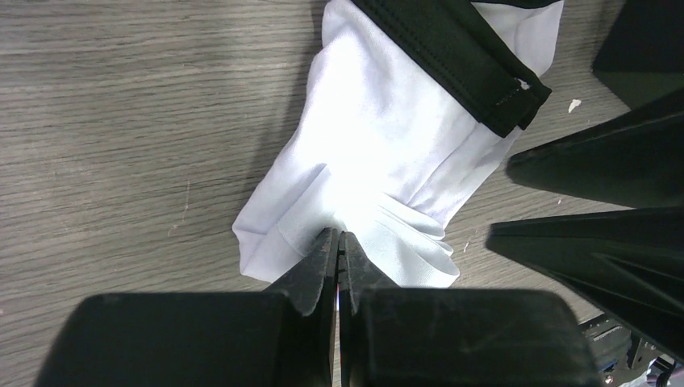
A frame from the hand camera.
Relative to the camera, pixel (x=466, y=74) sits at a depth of 126 mm.
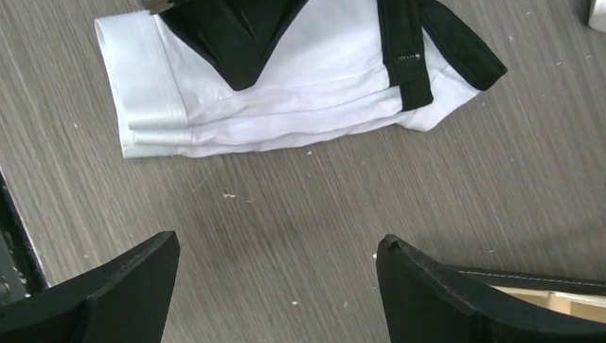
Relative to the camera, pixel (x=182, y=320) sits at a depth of 237 mm.
